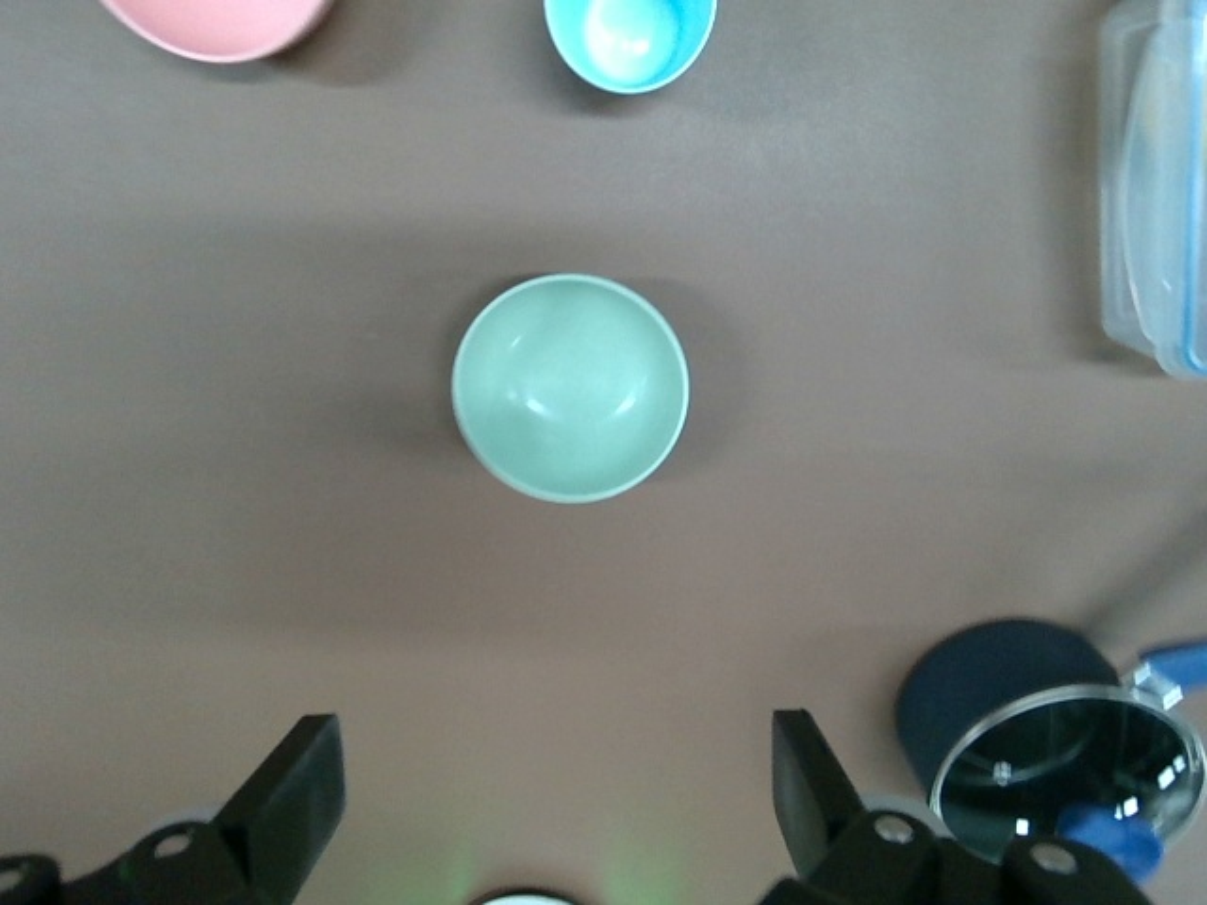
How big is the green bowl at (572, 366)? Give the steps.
Real size ≈ 13.8 cm
Edge pixels: (453, 388), (687, 388)
Size in the image = 687 - 453 = 234 px
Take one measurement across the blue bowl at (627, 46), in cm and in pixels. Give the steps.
Real size ≈ 7.6 cm
Edge pixels: (557, 47), (704, 47)
Size in the image = 704 - 557 = 147 px
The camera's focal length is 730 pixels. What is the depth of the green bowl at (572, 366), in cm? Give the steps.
Depth = focal length · real size / size in the image = 730 · 13.8 / 234 = 43.1 cm
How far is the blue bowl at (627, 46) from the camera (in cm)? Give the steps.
Depth = focal length · real size / size in the image = 730 · 7.6 / 147 = 37.7 cm
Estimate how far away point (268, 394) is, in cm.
48.2
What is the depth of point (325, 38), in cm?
40.6
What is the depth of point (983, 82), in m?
0.404
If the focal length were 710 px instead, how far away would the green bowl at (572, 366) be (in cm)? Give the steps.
Depth = focal length · real size / size in the image = 710 · 13.8 / 234 = 41.9 cm
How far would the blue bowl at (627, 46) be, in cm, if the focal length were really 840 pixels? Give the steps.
Depth = focal length · real size / size in the image = 840 · 7.6 / 147 = 43.4 cm
